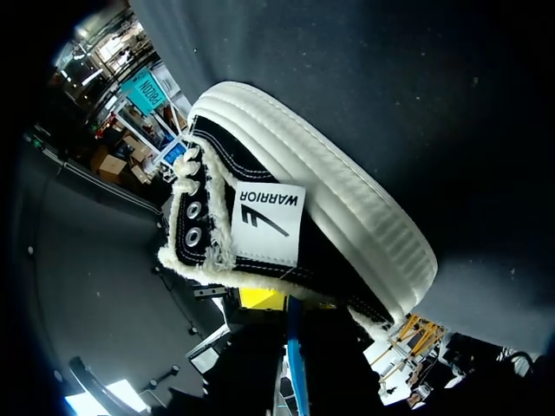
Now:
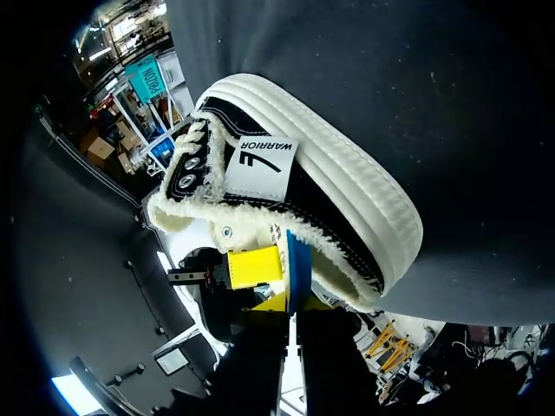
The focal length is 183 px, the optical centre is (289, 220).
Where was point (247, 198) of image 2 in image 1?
[259, 262]
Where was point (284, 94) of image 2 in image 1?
[282, 109]
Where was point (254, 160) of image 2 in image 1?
[258, 219]
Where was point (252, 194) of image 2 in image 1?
[264, 259]
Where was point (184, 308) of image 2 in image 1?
[216, 307]
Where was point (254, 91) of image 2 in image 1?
[245, 109]
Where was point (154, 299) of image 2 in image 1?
[185, 300]
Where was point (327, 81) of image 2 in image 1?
[332, 96]
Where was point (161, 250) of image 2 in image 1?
hidden
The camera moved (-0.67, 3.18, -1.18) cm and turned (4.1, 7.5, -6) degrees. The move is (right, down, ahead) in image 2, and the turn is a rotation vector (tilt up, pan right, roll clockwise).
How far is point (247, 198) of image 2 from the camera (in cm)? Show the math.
Same point in image 1: (259, 262)
Lens distortion: small
With the camera's turn undone = (259, 262) rotated by (-4.1, -7.5, 6) degrees = (228, 273)
Parallax in y = 273 - 198 = 75 px
Pixels from centre = 273 - 220 = 53 px
Depth = (focal length · move down - pixels from centre · move ahead) / parallax = (183 · 3.18 - 53 · (-1.18)) / 75 = (581.94 - (-62.54)) / 75 = 644.48 / 75 = 8.6 cm
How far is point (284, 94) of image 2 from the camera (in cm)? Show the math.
Same point in image 1: (282, 109)
Lens distortion: too large to triangulate
Estimated depth ≈ 10.4 cm
